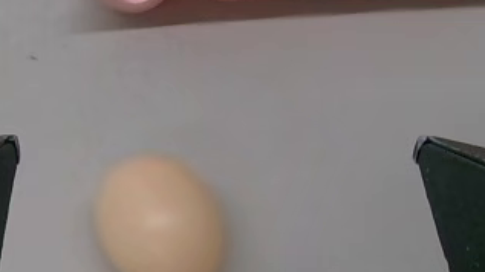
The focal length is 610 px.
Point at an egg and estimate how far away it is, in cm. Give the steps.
Location: (158, 216)
Edges: (97, 227), (224, 227)
Apparent size = 224 - 97 = 127 px
Physical size: about 3.9 cm
Depth = focal length * physical size / apparent size = 610 * 3.9 / 127 = 18.7 cm
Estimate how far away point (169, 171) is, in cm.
18.9
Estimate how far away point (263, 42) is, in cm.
27.1
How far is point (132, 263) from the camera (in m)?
0.18
